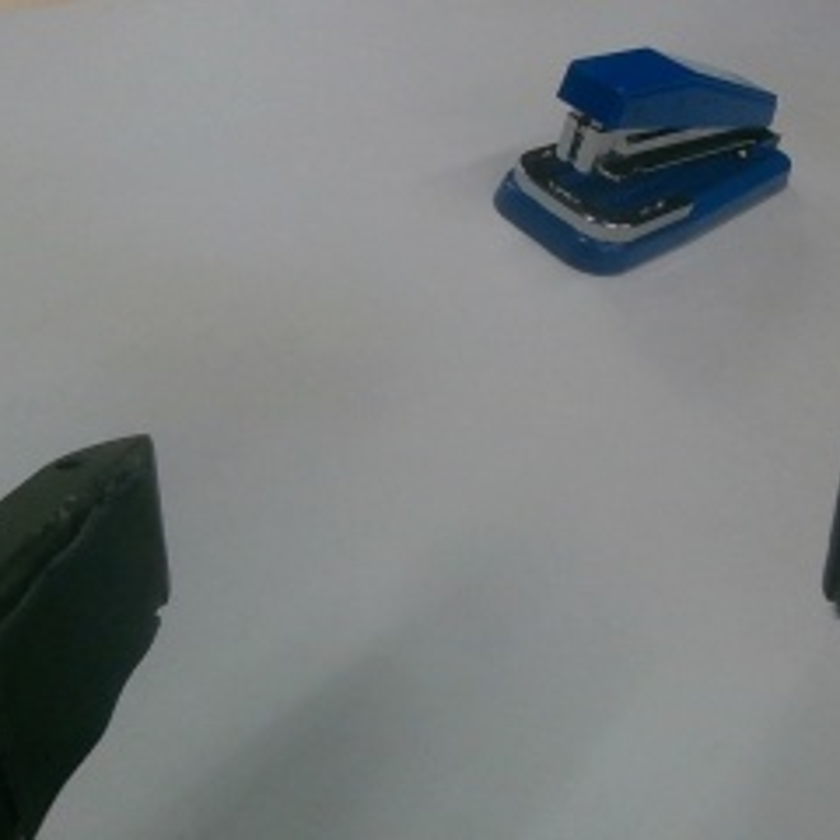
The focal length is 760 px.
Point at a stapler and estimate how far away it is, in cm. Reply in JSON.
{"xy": [663, 159], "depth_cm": 26.6}
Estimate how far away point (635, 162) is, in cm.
25.8
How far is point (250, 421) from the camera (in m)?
0.192
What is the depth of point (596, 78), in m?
0.228
